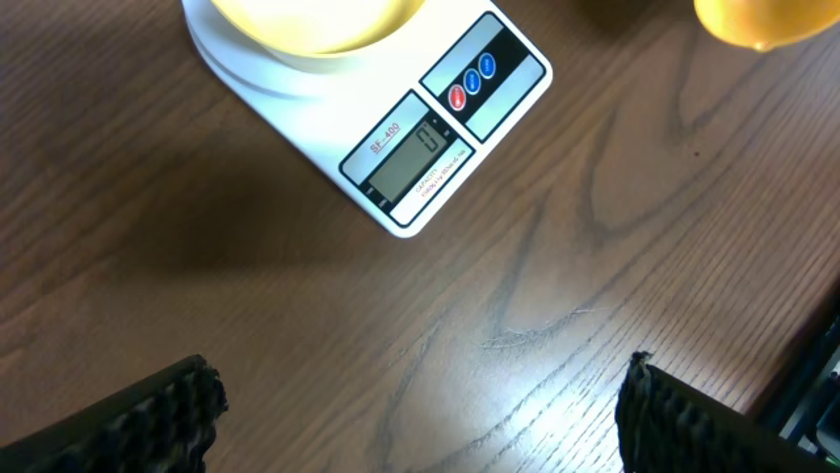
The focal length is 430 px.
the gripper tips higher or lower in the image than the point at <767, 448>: higher
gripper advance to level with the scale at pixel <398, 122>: 19.2 centimetres
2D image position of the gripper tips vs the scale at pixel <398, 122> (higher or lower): lower
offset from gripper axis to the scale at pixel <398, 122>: left 1.5 centimetres, up 2.0 centimetres
